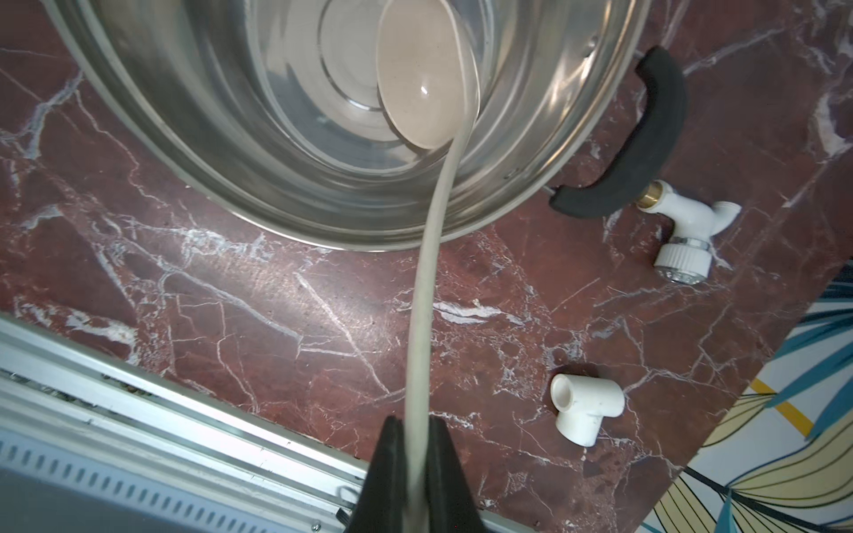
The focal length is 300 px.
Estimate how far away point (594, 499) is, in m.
0.370
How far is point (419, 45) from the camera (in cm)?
19.0
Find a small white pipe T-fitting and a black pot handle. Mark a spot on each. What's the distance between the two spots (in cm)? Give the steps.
Small white pipe T-fitting: at (587, 398), depth: about 29.3 cm
Black pot handle: at (632, 171), depth: about 15.1 cm
Gap across the image: about 17.7 cm
Depth gap = 29.3 - 15.1 = 14.2 cm
Distance = sqrt(gap across the image^2 + depth gap^2) = sqrt(17.7^2 + 14.2^2) = 22.7 cm
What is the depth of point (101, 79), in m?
0.122
